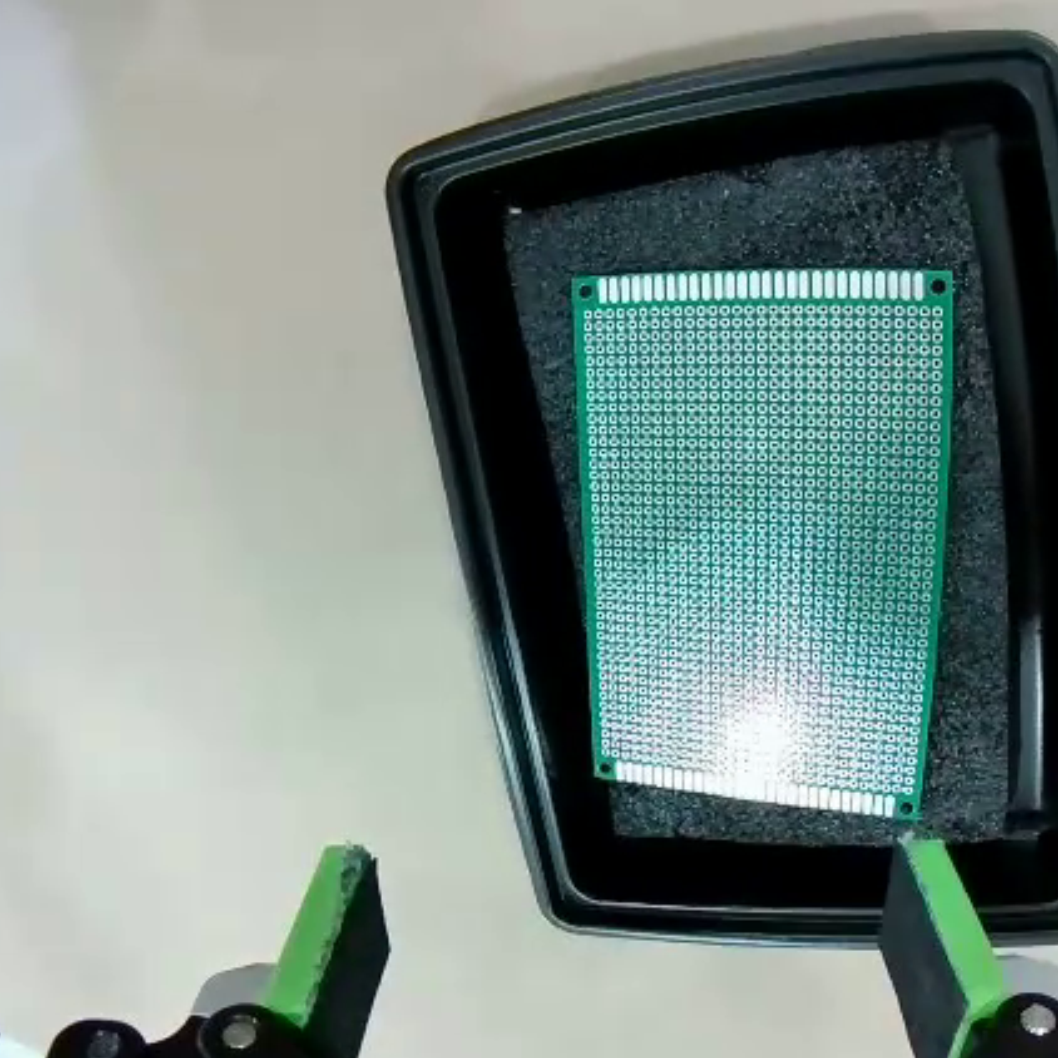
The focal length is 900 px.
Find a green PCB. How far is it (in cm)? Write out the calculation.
Pixel: (765, 409)
Edges: (584, 536), (940, 544)
Span in pixels = sqrt((940 - 584)**2 + (544 - 536)**2) = 356 px
Actual span ~ 7.8 cm
Distance from the camera = focal length * actual span / span in pixels = 900 * 7.8 / 356 = 19.7 cm
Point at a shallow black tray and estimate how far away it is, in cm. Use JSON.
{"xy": [994, 91], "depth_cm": 13.4}
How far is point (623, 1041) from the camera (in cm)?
27.3
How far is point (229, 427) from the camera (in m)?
0.242
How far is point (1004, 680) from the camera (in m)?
0.184
